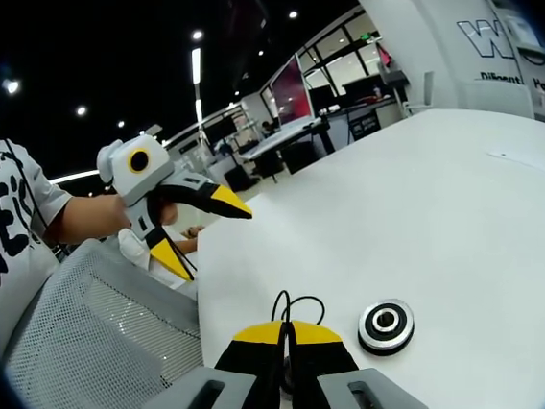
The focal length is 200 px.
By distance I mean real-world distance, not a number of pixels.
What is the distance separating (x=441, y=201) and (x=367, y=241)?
0.417ft

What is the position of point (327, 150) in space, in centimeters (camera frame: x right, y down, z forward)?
(21.0, -21.2, 74.7)

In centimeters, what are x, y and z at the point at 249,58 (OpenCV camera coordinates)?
(-47.8, -278.7, 312.1)

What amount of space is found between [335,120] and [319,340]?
77.83 inches

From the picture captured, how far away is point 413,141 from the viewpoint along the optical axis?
43.3 centimetres

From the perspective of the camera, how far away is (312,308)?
0.172m

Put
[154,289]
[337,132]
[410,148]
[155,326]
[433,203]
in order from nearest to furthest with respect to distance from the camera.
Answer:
[155,326] < [433,203] < [154,289] < [410,148] < [337,132]

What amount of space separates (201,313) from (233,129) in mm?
3335

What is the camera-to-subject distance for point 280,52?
3246 mm

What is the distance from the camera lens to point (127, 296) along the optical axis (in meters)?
0.190

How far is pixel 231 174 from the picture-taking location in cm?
363.7

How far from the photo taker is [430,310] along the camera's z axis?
0.108m

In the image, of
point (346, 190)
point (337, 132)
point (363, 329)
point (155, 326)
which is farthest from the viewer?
point (337, 132)

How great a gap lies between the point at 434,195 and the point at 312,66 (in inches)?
170.50

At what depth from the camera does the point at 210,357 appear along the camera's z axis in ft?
0.529

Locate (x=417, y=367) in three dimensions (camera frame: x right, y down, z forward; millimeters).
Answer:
(96, 108, 76)

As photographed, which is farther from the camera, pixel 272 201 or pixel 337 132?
pixel 337 132

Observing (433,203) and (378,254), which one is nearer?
(378,254)

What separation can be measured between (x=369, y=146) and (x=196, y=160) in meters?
4.770

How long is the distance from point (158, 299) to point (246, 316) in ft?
0.436

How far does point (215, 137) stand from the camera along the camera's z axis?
10.403ft

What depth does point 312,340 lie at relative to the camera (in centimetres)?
7.4
